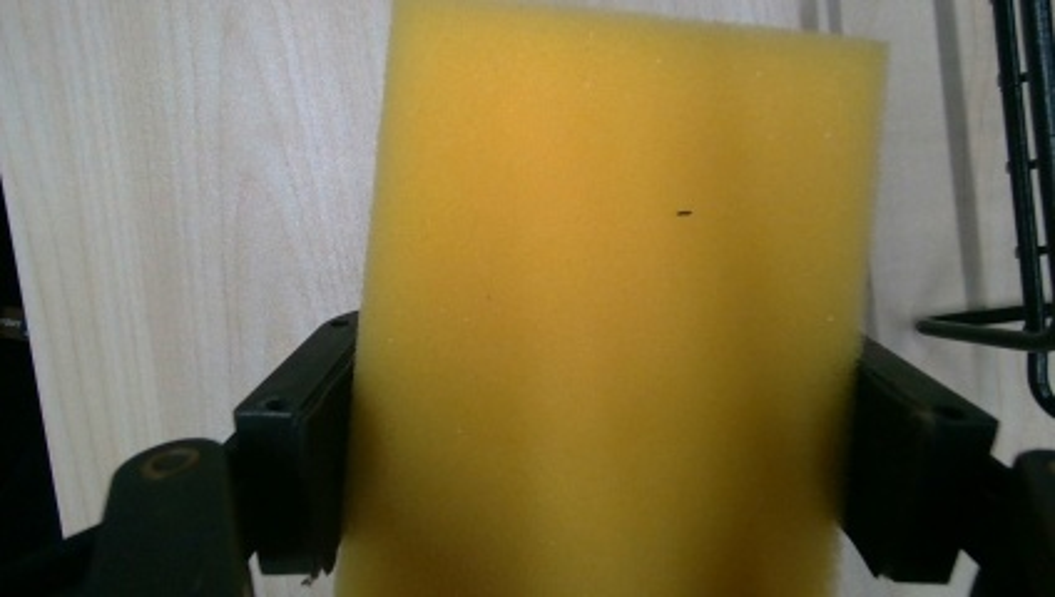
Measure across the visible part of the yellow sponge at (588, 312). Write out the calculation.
Actual size ≈ 6.3 cm
Edge pixels: (367, 293), (860, 337)
Size in the image = √((860 − 367)² + (337 − 293)²) = 495 px
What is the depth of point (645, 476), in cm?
6.2
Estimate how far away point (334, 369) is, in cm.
7.1
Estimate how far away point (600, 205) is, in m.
0.062
